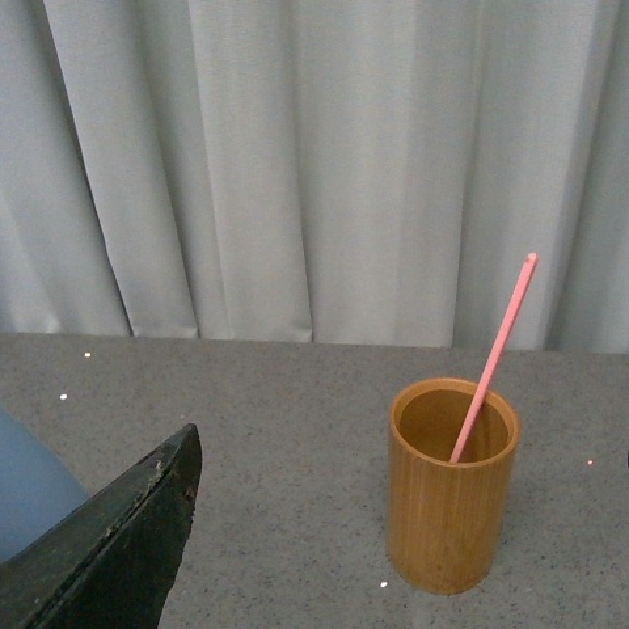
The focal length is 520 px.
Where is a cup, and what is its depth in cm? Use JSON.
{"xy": [444, 505], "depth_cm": 31.3}
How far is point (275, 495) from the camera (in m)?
0.43
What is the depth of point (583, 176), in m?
0.55
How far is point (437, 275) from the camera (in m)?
0.58
